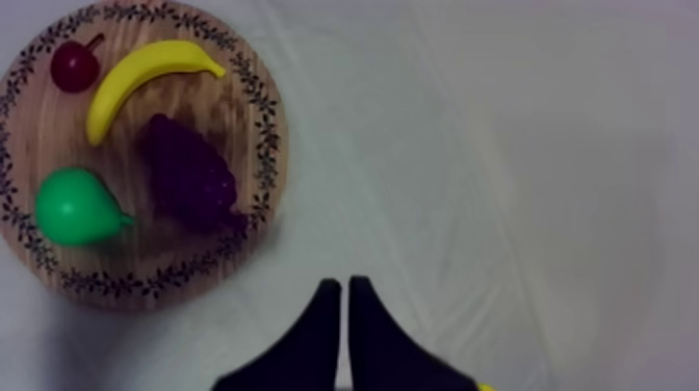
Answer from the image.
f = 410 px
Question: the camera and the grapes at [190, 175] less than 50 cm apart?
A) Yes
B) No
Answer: A)

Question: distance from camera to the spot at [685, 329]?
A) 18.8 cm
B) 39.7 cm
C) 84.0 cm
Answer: B)

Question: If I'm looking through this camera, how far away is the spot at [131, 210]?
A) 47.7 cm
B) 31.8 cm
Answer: B)

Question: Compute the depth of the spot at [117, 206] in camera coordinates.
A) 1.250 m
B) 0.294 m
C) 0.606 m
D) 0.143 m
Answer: B)

